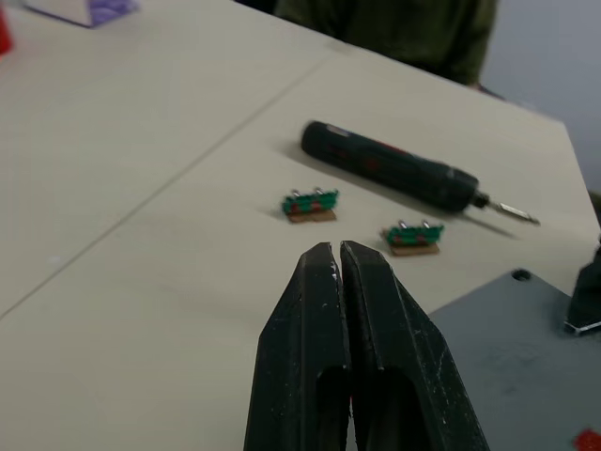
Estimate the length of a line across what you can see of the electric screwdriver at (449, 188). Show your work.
Physical span ~ 24.9 cm
Edges: (305, 131), (538, 224)
Span in pixels = sqrt((538 - 305)**2 + (224 - 131)**2) = 251 px
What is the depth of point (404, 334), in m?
0.062
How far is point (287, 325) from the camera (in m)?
0.066
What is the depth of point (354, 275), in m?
0.075
